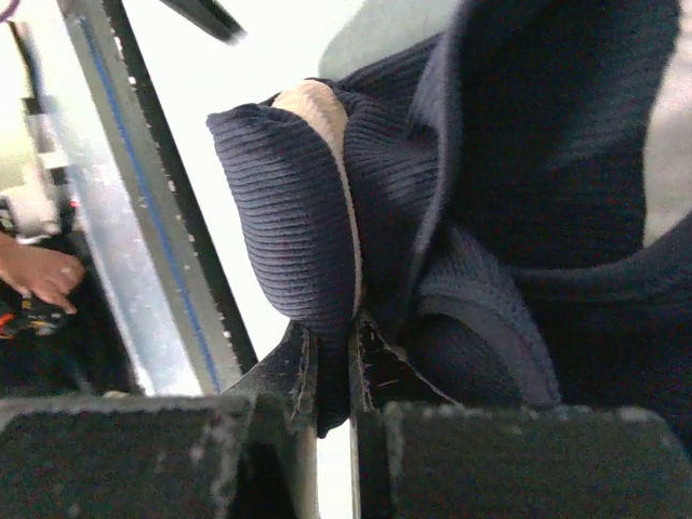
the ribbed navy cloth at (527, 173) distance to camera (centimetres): 10
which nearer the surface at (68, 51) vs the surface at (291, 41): surface at (291, 41)
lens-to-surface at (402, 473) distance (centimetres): 3
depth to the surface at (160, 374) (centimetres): 55
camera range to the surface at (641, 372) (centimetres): 8
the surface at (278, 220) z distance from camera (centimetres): 11
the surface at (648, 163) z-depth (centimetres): 8
